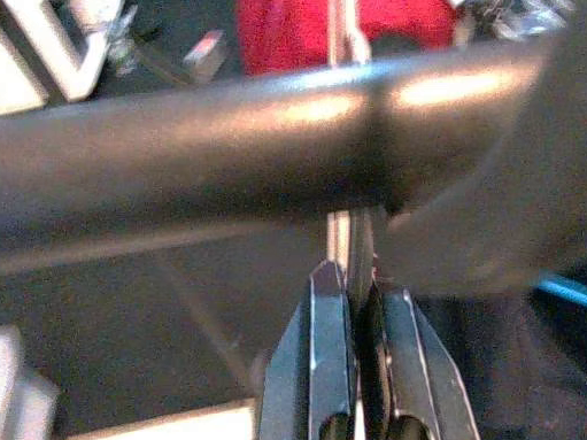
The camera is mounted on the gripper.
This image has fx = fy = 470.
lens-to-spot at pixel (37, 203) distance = 7.3 cm
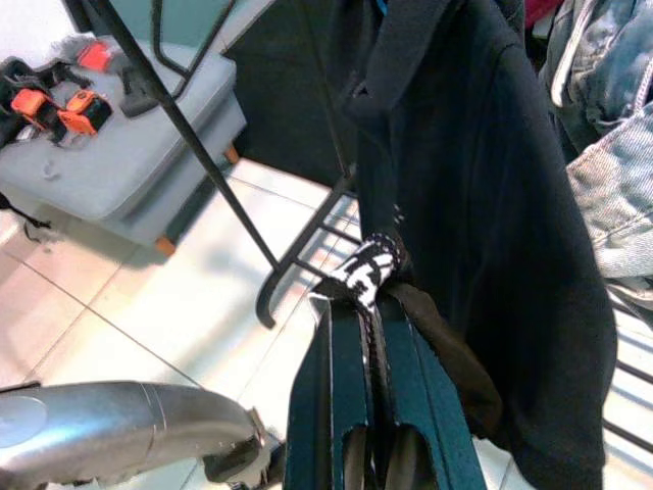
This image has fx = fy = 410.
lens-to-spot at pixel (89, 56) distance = 94.2 cm
